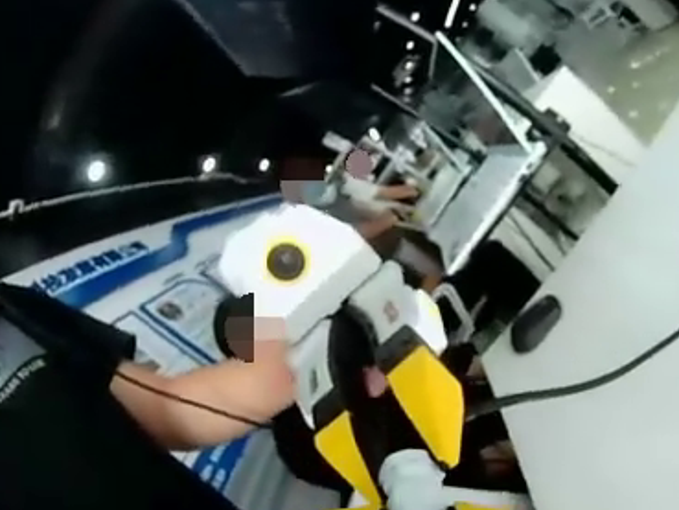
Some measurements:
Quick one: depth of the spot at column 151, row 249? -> 234.9 cm
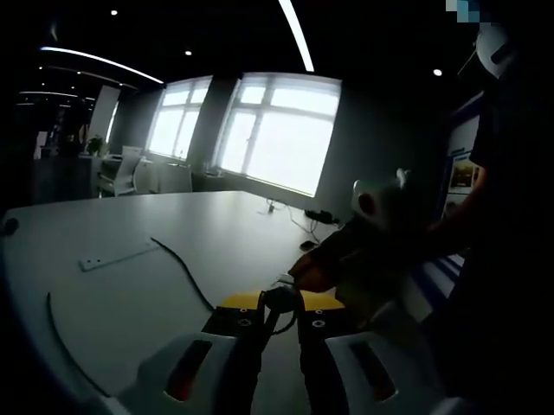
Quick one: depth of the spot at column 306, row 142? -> 243.8 cm
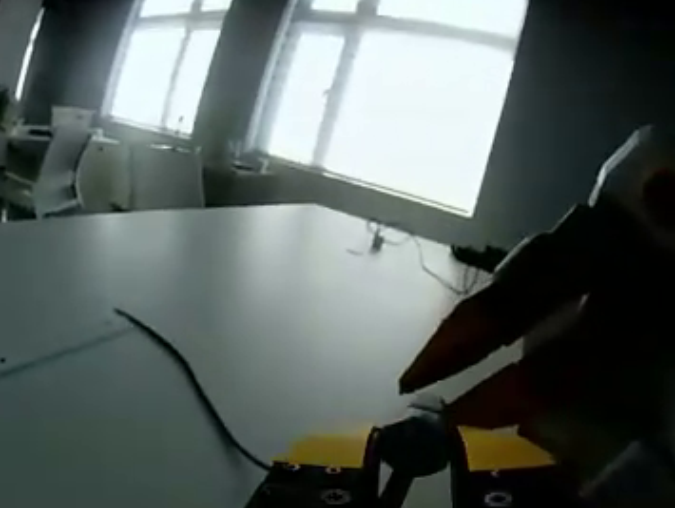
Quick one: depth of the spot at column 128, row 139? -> 390.2 cm
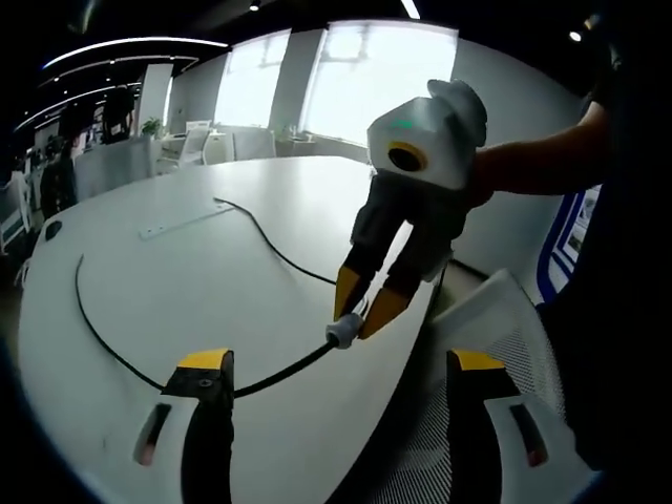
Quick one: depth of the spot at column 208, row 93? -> 353.2 cm
